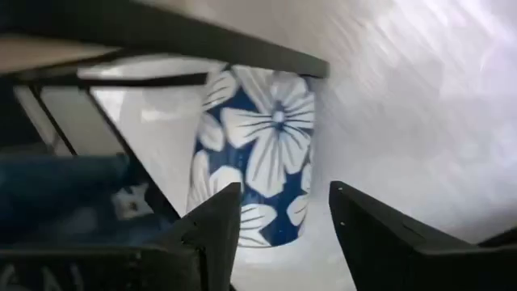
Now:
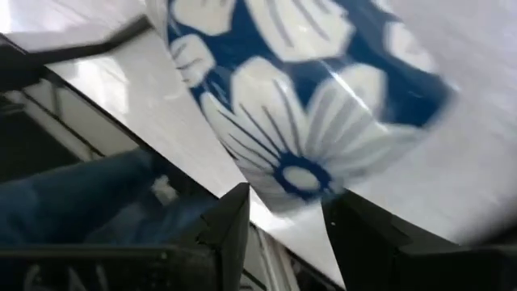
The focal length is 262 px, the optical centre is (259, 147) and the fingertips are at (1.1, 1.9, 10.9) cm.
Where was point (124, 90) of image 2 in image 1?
[123, 97]
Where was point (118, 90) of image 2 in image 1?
[119, 97]
